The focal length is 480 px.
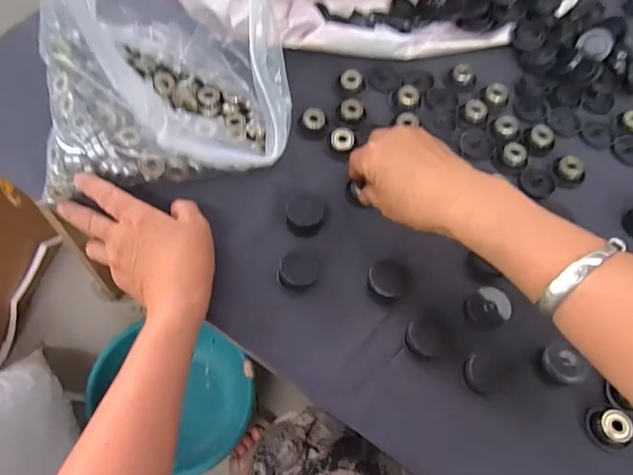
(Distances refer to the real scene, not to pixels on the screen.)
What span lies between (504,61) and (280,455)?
1.563ft

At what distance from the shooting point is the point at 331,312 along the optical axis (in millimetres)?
393

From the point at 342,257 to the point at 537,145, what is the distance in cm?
23.4

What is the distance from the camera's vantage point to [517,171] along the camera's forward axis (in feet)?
1.581

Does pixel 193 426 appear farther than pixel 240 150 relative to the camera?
Yes

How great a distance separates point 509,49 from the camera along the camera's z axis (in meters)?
0.566

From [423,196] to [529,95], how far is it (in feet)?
0.870

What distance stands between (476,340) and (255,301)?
17.8 cm

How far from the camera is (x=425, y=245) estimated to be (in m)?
0.424

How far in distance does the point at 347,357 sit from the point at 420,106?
277 mm

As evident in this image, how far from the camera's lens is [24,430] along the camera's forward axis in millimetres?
576

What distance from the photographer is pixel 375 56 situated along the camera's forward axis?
0.526 m

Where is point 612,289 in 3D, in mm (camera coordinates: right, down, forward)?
(162, 30, 278)

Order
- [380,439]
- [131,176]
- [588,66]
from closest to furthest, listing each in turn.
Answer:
[380,439] → [131,176] → [588,66]

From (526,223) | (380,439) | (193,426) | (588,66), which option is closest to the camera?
(526,223)

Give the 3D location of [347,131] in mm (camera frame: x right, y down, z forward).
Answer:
(27, -100, 472)

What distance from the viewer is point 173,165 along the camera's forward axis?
0.421 meters

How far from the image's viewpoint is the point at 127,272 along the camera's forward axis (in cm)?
37.1

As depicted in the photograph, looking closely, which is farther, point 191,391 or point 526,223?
point 191,391

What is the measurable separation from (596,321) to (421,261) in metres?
0.157

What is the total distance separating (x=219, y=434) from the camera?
75.4 cm

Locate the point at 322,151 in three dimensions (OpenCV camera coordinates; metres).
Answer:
(0.003, -0.081, 0.473)

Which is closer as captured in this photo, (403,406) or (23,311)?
(403,406)
